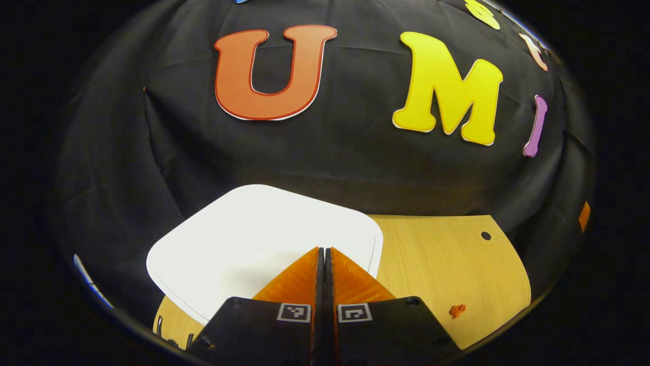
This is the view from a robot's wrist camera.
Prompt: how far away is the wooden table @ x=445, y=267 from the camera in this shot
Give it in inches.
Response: Approximately 15.1 inches.

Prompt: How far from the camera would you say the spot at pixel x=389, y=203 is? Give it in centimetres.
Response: Approximately 52.6 centimetres.

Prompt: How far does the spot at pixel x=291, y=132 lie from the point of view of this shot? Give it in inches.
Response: Approximately 16.0 inches.

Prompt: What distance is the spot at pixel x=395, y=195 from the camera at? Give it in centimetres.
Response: Approximately 50.1 centimetres.

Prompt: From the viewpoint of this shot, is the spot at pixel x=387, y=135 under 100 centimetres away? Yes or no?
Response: Yes.

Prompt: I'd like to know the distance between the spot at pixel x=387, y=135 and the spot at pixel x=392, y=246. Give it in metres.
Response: Approximately 0.340 metres.

